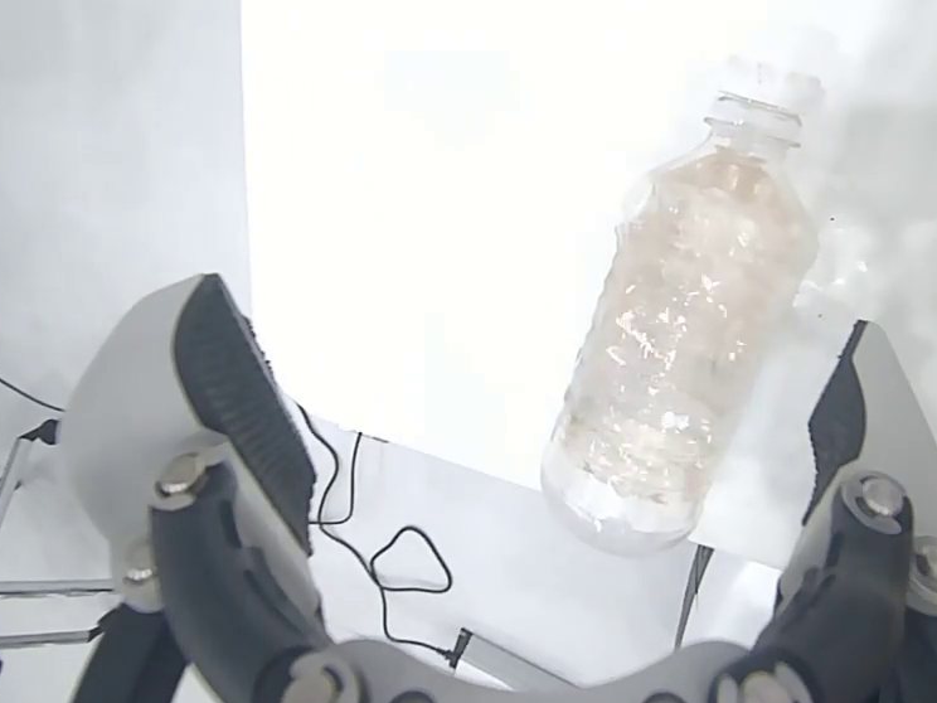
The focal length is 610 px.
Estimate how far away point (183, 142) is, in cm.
107.0
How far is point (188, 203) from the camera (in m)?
1.111
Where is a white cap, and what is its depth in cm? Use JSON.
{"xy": [792, 91], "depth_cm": 21.6}
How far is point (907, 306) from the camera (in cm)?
22.7
